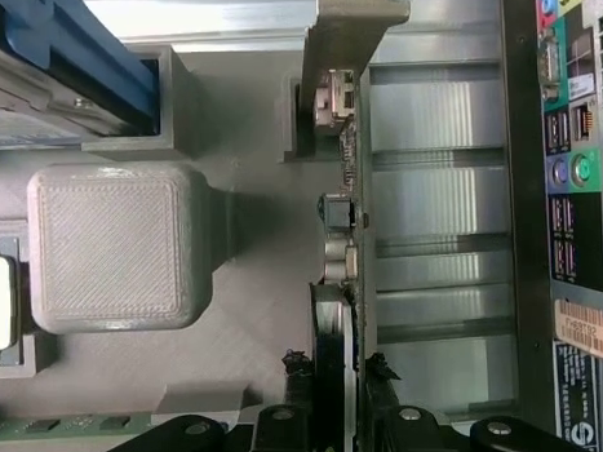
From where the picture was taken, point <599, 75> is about 17.7 cm away.
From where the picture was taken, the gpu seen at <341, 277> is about 14.8 cm away.
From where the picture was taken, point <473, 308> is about 23.5 cm away.
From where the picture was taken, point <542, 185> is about 21.7 cm away.
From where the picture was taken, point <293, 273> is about 22.7 cm away.
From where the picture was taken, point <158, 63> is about 18.4 cm away.
